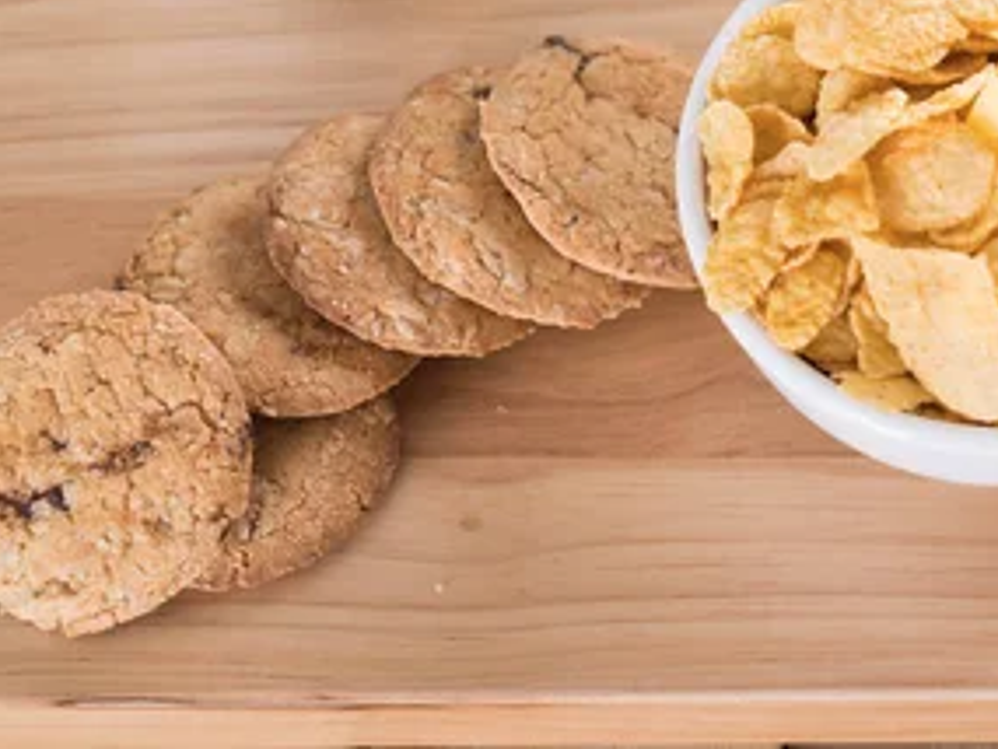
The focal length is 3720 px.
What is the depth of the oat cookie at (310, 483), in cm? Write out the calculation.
Endpoints: (192, 588), (395, 403)
Actual span ≈ 4.4 cm
Span in the image = √((395 − 192)² + (588 − 403)²) = 275 px
Depth = focal length × actual span / span in the image = 3720 × 4.4 / 275 = 59.5 cm
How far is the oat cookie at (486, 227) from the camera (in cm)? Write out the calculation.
Endpoints: (413, 90), (594, 328)
Actual span ≈ 4.8 cm
Span in the image = √((594 − 413)² + (328 − 90)²) = 299 px
Depth = focal length × actual span / span in the image = 3720 × 4.8 / 299 = 59.7 cm
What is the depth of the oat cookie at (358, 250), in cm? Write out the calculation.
Endpoints: (316, 126), (480, 357)
Actual span ≈ 4.5 cm
Span in the image = √((480 − 316)² + (357 − 126)²) = 283 px
Depth = focal length × actual span / span in the image = 3720 × 4.5 / 283 = 59.2 cm
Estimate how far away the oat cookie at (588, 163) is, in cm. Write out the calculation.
Endpoints: (617, 44), (617, 282)
Actual span ≈ 3.9 cm
Span in the image = 282 − 44 = 238 px
Depth = focal length × actual span / span in the image = 3720 × 3.9 / 238 = 61.0 cm
